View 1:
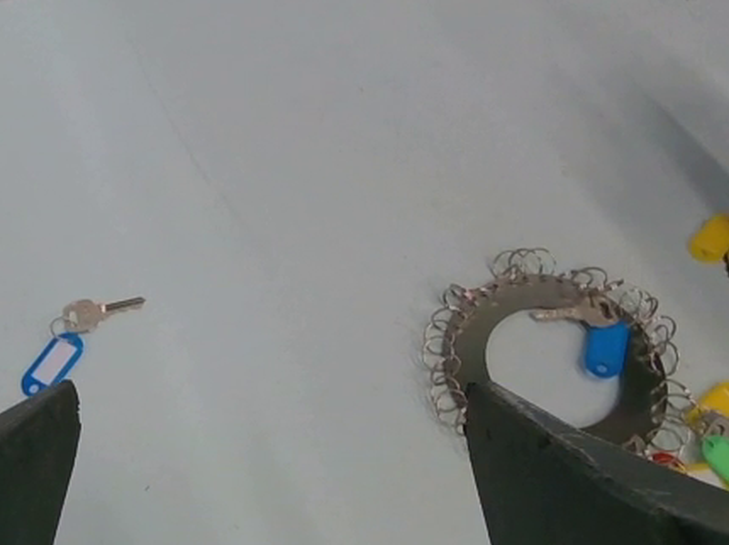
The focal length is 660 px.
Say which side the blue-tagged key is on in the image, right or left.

right

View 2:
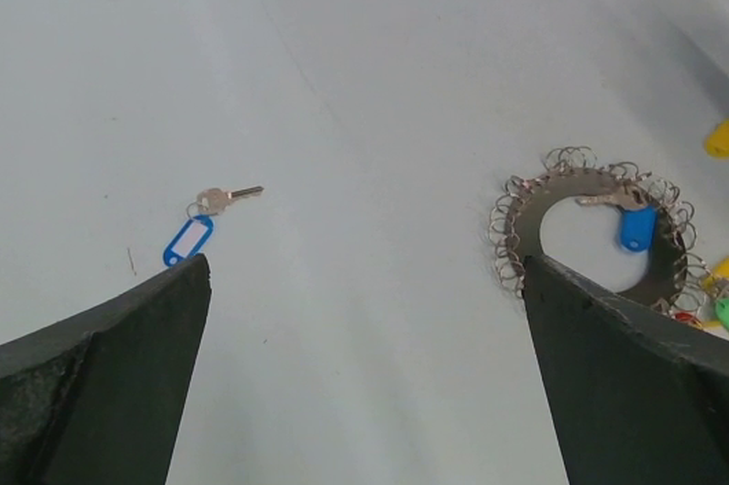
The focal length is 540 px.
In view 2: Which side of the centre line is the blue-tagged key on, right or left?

right

